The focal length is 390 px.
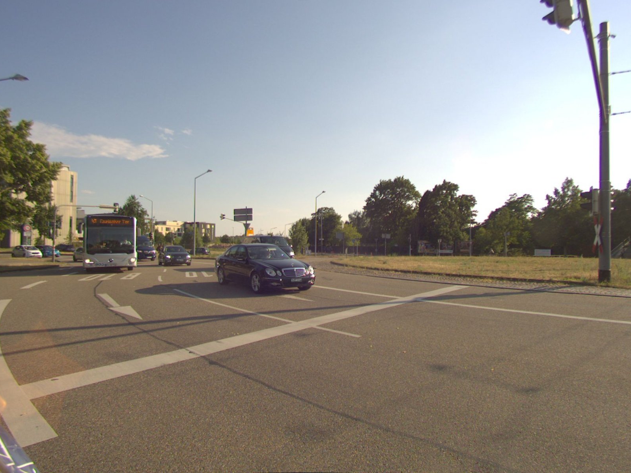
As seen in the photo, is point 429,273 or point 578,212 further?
point 578,212

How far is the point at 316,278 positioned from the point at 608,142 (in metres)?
11.2

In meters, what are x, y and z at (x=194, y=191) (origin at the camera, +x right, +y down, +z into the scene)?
(-14.92, -5.35, 47.98)

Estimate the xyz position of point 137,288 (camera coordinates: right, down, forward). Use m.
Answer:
(-5.82, 1.65, 12.67)

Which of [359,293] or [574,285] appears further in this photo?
[574,285]

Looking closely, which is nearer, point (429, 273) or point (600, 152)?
point (600, 152)

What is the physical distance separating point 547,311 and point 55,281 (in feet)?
54.2

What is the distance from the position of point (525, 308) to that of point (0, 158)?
89.1ft

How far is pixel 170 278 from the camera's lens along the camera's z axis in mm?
16267

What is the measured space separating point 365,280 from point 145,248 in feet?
100

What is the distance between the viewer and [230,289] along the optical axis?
1244 centimetres

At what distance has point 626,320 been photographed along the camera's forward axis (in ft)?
25.2

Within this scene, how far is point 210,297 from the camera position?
10501 mm

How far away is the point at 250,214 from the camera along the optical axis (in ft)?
124

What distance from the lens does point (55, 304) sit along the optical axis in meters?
9.40

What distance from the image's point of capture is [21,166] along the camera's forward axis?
24172 millimetres

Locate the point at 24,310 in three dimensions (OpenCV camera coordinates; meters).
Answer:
(-6.40, 1.57, 8.48)

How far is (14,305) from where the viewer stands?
30.0 ft

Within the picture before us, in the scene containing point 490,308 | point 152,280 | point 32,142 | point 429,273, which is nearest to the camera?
point 490,308

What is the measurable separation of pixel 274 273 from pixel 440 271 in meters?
8.87

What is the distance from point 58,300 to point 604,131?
17.3 meters

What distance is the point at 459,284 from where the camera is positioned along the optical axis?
13743mm

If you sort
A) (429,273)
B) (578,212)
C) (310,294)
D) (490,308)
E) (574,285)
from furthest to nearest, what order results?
(578,212), (429,273), (574,285), (310,294), (490,308)
